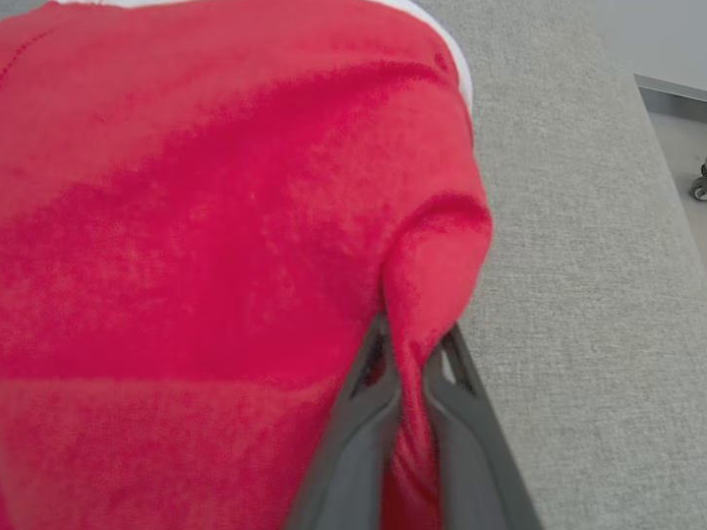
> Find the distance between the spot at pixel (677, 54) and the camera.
It's 26.3 inches away.
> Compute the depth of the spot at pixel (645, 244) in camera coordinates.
7.4 inches, roughly.
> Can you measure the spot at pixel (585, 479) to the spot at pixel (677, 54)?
29.9 inches
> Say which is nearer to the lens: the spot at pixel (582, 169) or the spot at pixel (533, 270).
The spot at pixel (533, 270) is nearer the lens.
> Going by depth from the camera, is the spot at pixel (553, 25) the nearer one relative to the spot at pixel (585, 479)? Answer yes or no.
No
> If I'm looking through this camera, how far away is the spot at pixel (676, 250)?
Depth: 7.5 inches.
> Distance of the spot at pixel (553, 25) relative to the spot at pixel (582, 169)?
About 3.9 inches, straight-line.
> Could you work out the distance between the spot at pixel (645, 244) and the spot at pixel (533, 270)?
Roughly 2.3 inches.
